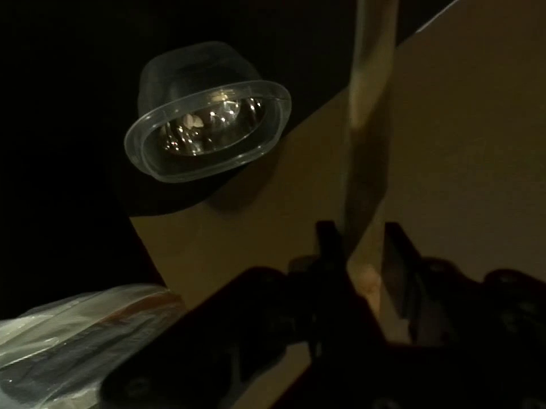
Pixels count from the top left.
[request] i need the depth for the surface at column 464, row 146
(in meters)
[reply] approximately 0.521 meters
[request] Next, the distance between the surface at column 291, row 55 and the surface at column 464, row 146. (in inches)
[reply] approximately 9.6 inches
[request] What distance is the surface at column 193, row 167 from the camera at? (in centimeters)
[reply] approximately 50.3 centimeters
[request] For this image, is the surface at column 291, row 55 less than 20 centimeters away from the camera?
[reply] nope
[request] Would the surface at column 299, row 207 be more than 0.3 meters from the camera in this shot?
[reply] yep
